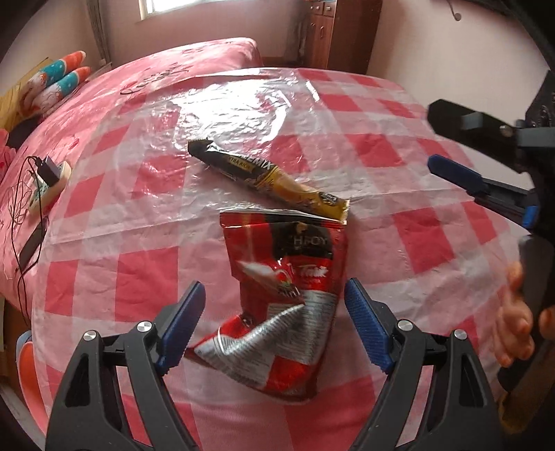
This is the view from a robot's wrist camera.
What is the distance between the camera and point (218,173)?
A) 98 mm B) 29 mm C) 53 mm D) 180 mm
D
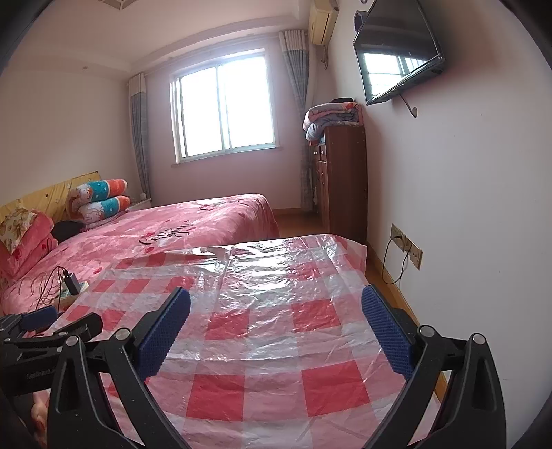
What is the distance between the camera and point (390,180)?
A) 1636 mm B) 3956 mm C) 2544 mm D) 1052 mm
D
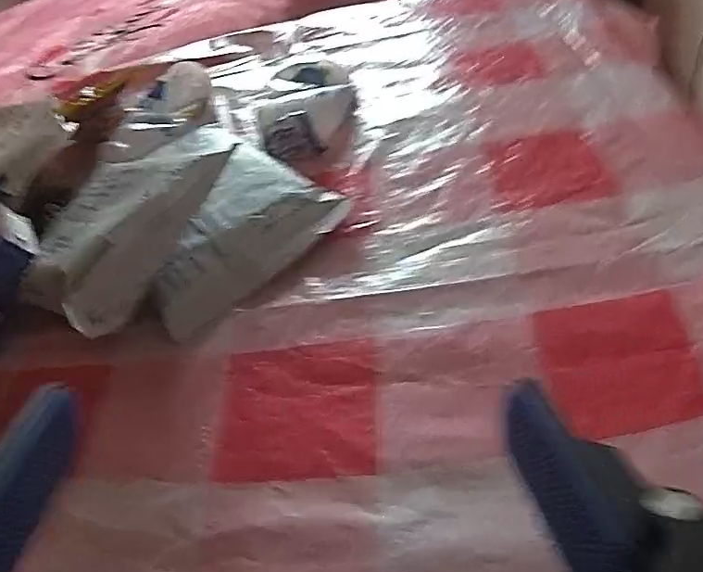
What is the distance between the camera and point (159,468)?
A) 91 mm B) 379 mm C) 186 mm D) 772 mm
C
